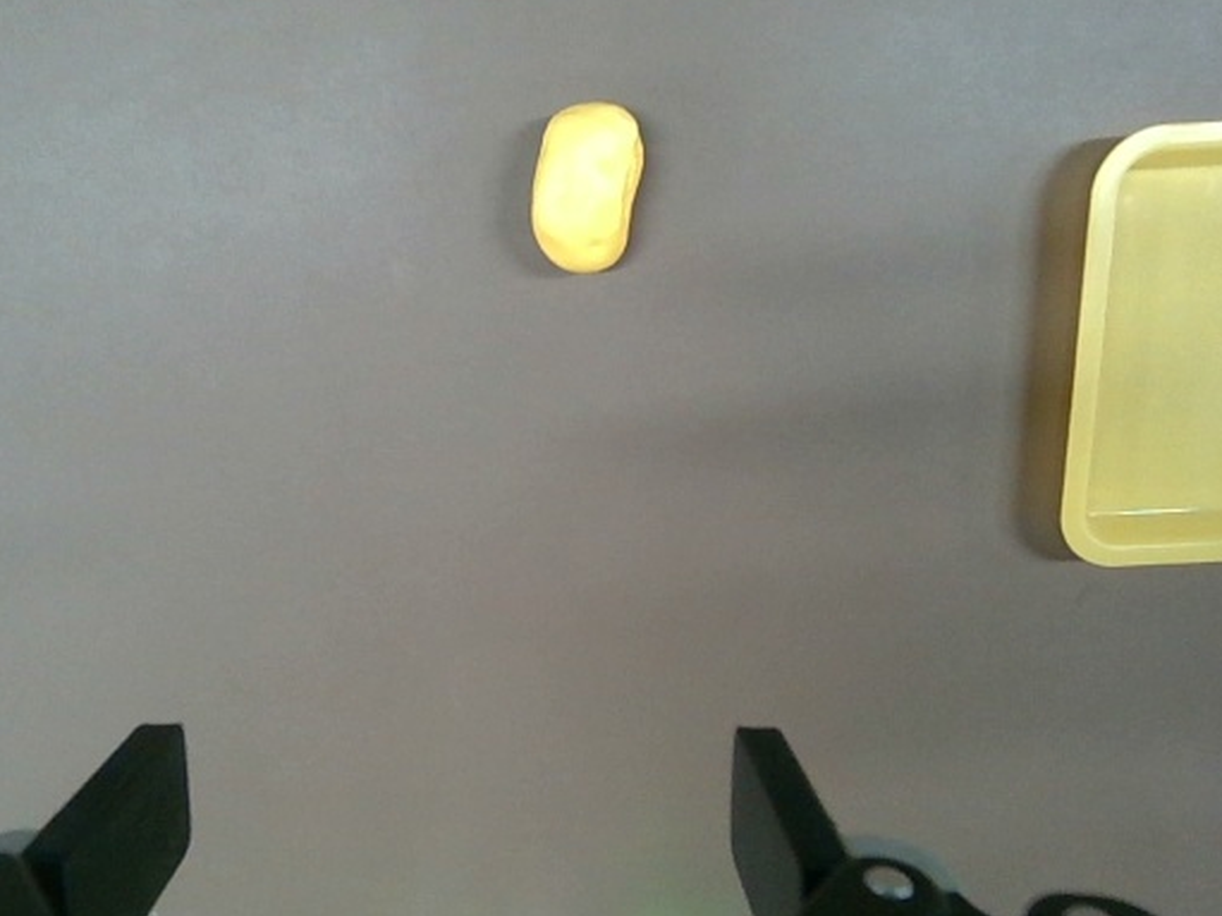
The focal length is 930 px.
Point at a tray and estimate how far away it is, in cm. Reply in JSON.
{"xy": [1086, 333], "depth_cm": 53.8}
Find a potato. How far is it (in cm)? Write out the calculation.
Pixel: (584, 185)
Endpoints: (568, 270), (603, 101)
Size in pixels = √((603 − 568)² + (270 − 101)²) = 173 px
Physical size ≈ 9.3 cm
Depth = focal length × physical size / size in pixels = 930 × 9.3 / 173 = 50.0 cm
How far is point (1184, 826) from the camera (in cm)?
63.0
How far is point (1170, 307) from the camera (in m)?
0.550
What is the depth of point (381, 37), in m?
0.530
